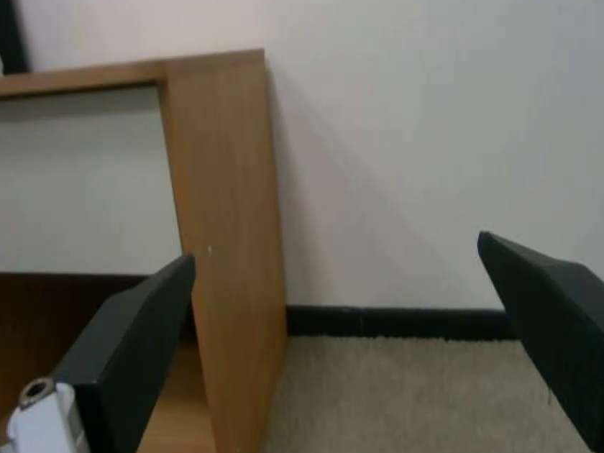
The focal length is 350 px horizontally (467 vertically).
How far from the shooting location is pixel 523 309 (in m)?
0.102

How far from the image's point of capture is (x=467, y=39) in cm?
53.6

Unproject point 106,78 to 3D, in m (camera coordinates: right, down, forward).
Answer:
(-0.172, -0.098, 0.307)

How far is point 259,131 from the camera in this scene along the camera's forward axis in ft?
1.912

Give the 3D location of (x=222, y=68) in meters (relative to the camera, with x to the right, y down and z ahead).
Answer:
(-0.101, -0.151, 0.442)

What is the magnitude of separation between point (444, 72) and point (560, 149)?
21.2 centimetres

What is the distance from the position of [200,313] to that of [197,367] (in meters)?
0.253

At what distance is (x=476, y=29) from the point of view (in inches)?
20.79

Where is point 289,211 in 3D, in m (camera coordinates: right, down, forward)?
(-0.025, -0.023, 0.692)

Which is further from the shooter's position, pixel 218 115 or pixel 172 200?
pixel 218 115

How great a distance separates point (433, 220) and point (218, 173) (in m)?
0.400

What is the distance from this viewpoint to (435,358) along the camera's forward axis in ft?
2.160

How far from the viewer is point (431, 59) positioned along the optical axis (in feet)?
1.822

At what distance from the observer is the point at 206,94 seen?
1.315 ft

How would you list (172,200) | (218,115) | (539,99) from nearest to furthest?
(172,200)
(218,115)
(539,99)

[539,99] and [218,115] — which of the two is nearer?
[218,115]

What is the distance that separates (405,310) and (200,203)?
0.467 meters

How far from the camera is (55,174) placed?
14.19 inches

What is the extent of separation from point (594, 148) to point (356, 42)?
40.4 cm

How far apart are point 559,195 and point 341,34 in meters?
0.422

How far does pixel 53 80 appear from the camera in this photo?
0.314 metres

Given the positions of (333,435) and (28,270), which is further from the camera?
(333,435)

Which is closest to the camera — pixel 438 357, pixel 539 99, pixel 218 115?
pixel 218 115
